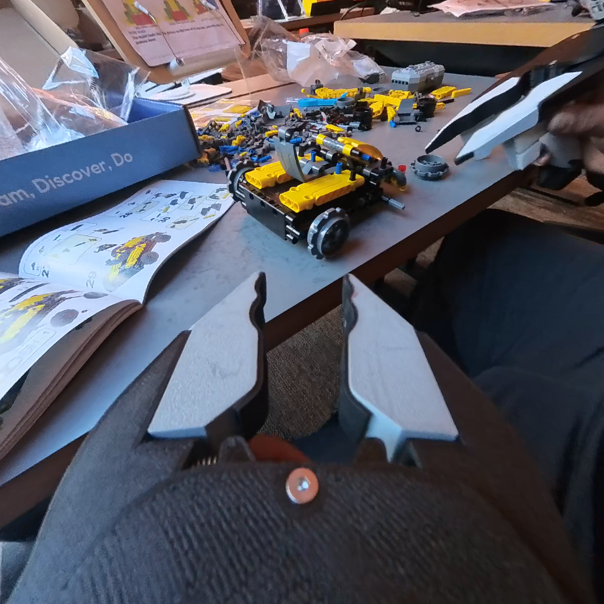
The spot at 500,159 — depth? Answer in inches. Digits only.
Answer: 11.9
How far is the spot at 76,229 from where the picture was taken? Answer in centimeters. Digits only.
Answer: 24.2
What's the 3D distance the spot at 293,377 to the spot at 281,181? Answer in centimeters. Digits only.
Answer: 73.8
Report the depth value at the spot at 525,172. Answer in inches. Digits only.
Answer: 11.8
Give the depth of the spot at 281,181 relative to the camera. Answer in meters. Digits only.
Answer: 0.227
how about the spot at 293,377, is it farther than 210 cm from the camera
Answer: no
